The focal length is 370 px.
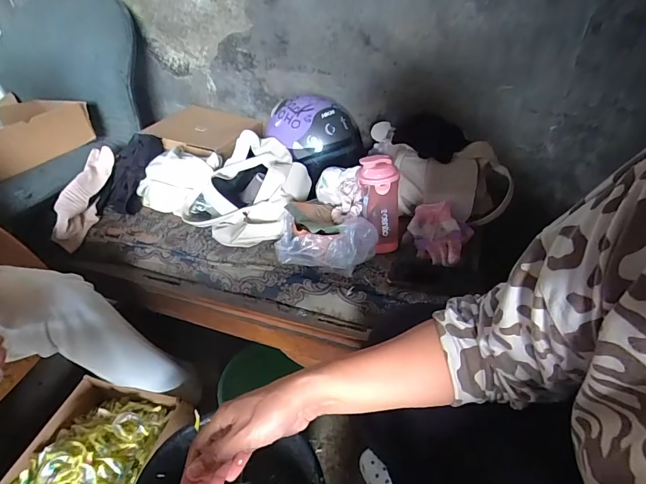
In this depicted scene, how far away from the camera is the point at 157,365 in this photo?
2.448ft

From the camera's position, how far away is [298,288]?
71.0 centimetres

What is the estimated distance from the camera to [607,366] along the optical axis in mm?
218

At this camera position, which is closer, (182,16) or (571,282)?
(571,282)

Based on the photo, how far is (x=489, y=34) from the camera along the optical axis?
2.643 feet

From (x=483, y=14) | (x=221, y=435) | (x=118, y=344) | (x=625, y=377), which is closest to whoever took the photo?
(x=625, y=377)

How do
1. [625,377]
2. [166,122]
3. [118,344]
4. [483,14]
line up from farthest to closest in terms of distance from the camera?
[166,122] > [483,14] > [118,344] > [625,377]

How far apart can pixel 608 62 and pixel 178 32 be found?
105.0cm

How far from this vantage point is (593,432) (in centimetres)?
26.5

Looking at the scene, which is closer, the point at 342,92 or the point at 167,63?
the point at 342,92

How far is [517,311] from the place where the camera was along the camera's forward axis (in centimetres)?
29.7

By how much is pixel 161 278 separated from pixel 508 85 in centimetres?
88.3

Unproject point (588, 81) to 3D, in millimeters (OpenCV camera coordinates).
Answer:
(563, -342, 792)

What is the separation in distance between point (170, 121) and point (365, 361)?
0.886 metres

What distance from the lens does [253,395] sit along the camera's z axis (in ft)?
1.171

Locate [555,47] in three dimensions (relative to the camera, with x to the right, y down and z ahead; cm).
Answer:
(49.5, -41.4, 79.3)

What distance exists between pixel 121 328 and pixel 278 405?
0.482m

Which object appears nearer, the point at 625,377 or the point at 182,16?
the point at 625,377

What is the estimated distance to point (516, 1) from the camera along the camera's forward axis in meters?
0.788

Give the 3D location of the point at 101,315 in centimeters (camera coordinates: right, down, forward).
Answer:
(-39.0, 13.0, 65.7)

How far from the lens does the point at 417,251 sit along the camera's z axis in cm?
75.0

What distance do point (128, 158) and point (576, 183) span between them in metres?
1.120

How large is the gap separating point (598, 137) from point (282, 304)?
2.634 feet
